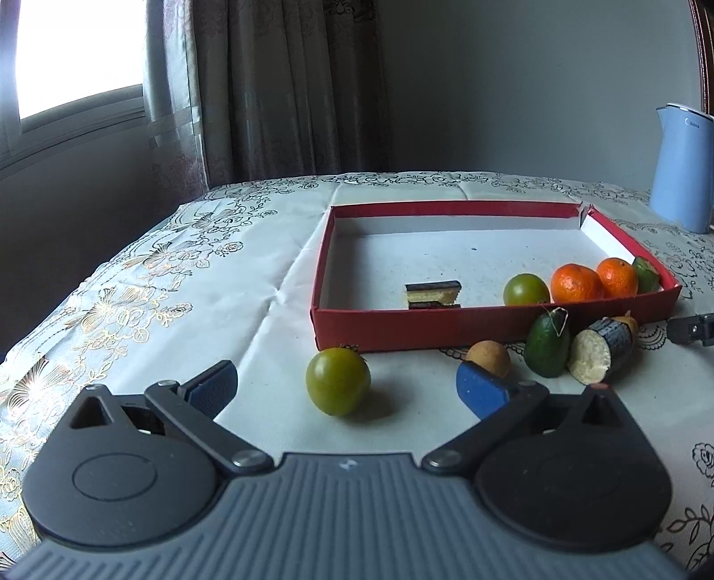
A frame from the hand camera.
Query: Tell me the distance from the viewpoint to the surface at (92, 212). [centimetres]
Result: about 58.9 centimetres
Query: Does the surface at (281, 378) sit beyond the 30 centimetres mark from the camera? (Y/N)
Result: N
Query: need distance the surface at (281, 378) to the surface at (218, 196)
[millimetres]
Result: about 505 millimetres
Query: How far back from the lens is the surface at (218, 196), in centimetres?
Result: about 59.3 centimetres
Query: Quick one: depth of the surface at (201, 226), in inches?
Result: about 17.3 inches
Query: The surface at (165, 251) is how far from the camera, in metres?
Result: about 0.372 metres
